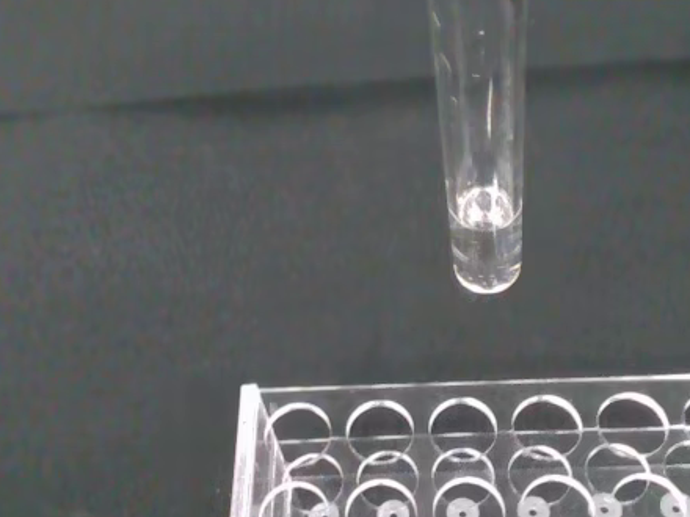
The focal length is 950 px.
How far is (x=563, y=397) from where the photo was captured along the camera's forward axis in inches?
11.08

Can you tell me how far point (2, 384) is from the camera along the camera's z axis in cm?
37.7

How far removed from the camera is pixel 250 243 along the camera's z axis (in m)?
0.406

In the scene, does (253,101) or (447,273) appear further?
(253,101)

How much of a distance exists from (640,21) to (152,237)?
25.4 cm

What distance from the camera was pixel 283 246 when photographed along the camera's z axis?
0.403 metres

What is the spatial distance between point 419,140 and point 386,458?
0.520ft

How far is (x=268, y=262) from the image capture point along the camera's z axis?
40.0 centimetres

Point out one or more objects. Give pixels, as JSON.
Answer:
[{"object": "clear glass test tube", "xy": [485, 112]}]

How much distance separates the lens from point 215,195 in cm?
42.3

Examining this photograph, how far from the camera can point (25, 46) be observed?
0.492 m

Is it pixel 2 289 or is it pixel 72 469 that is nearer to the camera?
pixel 72 469

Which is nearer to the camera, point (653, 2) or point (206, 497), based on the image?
point (206, 497)

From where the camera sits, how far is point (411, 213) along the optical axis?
1.337 ft

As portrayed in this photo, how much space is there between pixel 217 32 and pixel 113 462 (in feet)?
0.763

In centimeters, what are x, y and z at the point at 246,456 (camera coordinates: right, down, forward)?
(-2.8, 5.6, 27.3)

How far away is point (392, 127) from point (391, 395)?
0.604ft

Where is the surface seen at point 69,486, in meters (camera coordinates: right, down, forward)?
(-0.099, 0.082, 0.350)
